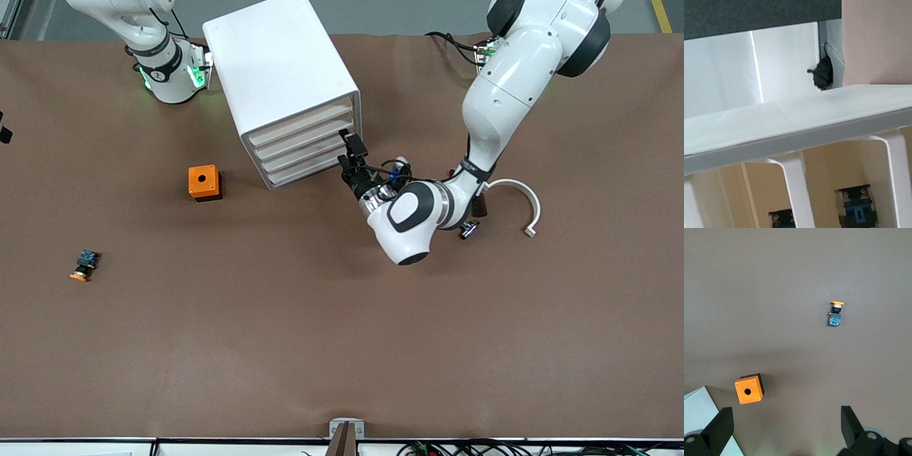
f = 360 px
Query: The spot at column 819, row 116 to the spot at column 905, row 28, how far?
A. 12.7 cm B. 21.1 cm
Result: B.
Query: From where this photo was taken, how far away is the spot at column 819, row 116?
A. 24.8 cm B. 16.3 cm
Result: A.
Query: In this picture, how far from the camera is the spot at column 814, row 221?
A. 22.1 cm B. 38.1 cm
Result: A.
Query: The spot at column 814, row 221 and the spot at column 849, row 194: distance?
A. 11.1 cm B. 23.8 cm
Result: A.
